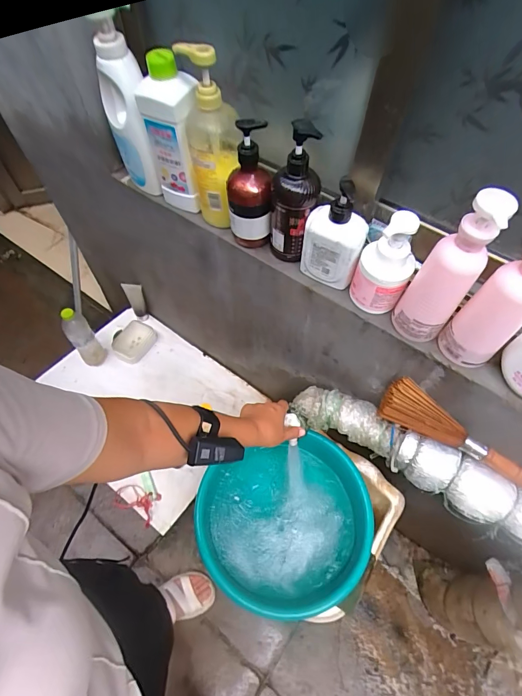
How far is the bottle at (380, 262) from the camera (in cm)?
52.1
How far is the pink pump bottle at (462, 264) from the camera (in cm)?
46.7
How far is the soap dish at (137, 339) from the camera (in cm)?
115.2
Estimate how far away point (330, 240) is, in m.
0.518
